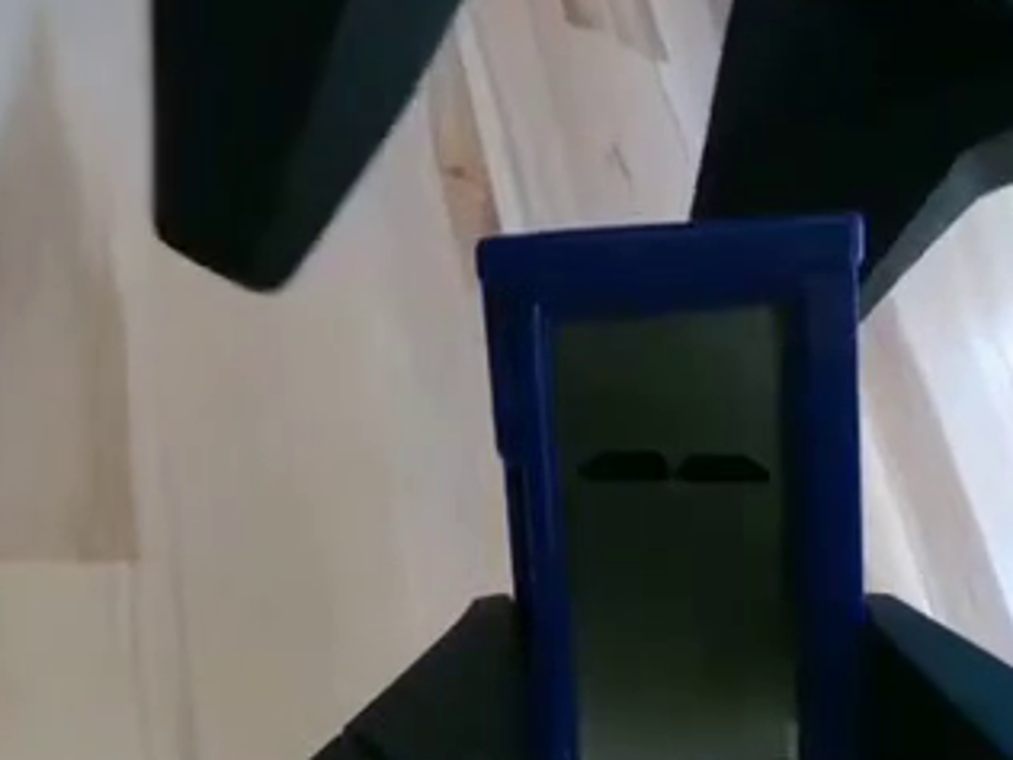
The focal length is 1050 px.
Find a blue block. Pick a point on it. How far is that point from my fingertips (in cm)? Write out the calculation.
Where the fingertips would meet: at (714, 637), depth ~ 10.9 cm
Blue block: at (674, 540), depth ~ 9.8 cm
Ahead = object depth - fingertip depth = 9.8 - 10.9 = -1.1 cm
Right of the fingertips ~ -0.5 cm
Down from the fingertips ~ -1.1 cm
Total distance = sqrt(ahead**2 + right**2 + down**2) = sqrt((-1.1)**2 + (-0.5)**2 + (-1.1)**2) = 1.6 cm
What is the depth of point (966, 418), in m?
0.379
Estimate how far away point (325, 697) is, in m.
0.186
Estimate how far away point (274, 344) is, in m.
0.209
